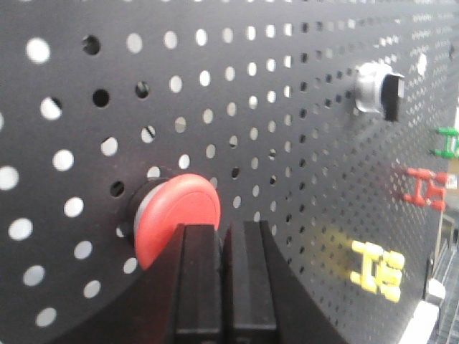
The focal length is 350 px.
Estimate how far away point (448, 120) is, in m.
0.54
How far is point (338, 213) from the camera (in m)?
0.28
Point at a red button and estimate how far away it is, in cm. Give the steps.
Location: (176, 211)
Endpoints: (134, 237), (216, 191)
Size in the image = sqrt((216 - 134)^2 + (237 - 191)^2) = 94 px
Actual size ≈ 3.4 cm
Distance = focal length * actual size / size in the image = 350 * 3.4 / 94 = 12.7 cm
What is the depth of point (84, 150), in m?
0.12
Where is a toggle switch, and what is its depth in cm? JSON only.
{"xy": [379, 89], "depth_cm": 25.4}
